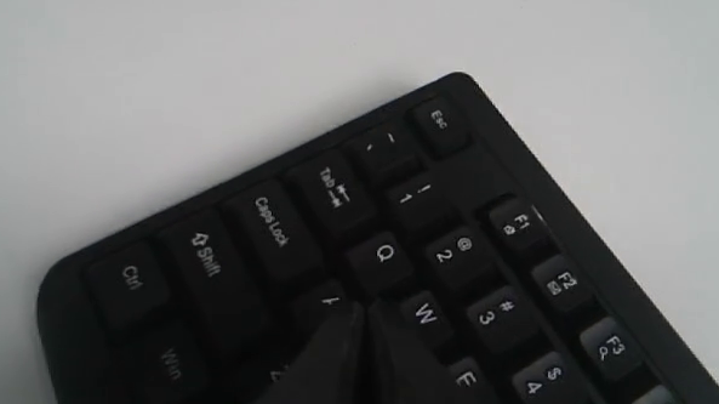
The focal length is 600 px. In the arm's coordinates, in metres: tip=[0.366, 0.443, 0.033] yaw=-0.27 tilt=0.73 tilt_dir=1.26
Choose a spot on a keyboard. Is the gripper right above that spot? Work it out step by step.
Keyboard: pixel (421, 206)
Spot straight below the gripper: (353, 394)
Gap right in the picture ~ 0.017 m
Gap up in the picture ~ 0.047 m
Picture right, in the arm's axes = (cos(yaw), sin(yaw)) = (cos(-0.27), sin(-0.27)) = (0.964, -0.267)
Picture up, in the arm's axes = (-sin(yaw), cos(yaw)) = (0.267, 0.964)
Move = gap right * picture right + gap up * picture up = 0.017 * (0.964, -0.267) + 0.047 * (0.267, 0.964) = (0.029, 0.041) m
New position = tip + move = (0.366, 0.443) + (0.029, 0.041) = (0.395, 0.484) m
Length of the move = sqrt(0.029**2 + 0.041**2) = 0.050 m
Lined up (within 0.02 m)? 0.050 >= 0.02, so no
